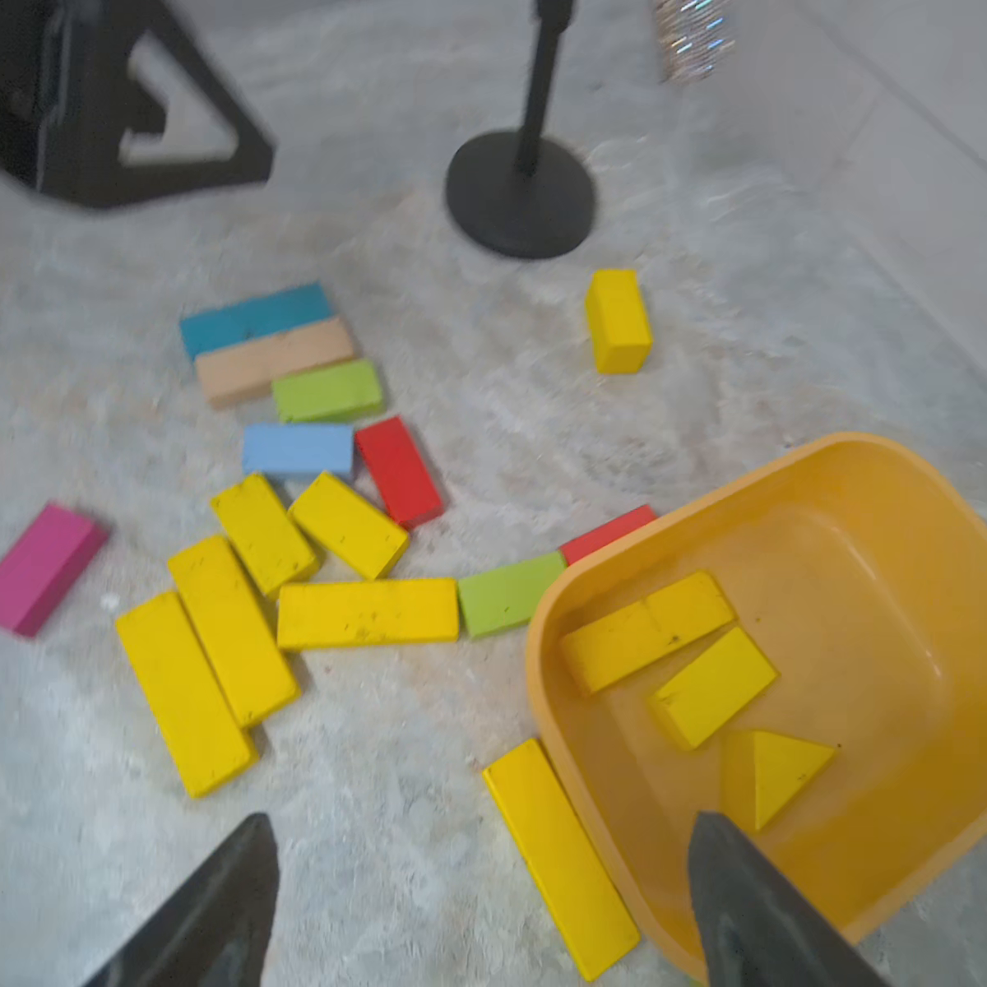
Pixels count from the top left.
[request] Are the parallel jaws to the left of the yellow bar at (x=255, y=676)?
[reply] No.
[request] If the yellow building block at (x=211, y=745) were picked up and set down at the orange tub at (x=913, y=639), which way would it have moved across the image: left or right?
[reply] Right.
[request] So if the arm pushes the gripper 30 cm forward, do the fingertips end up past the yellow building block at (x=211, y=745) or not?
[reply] Yes.
